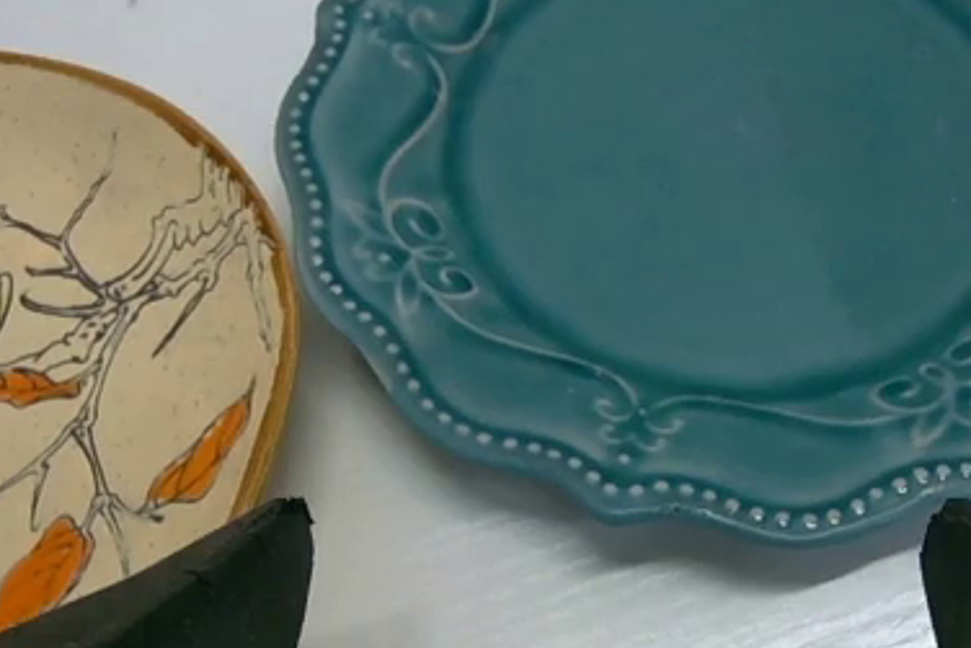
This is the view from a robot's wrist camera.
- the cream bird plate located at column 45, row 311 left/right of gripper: left
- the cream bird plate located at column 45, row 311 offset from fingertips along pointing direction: 7.5 cm
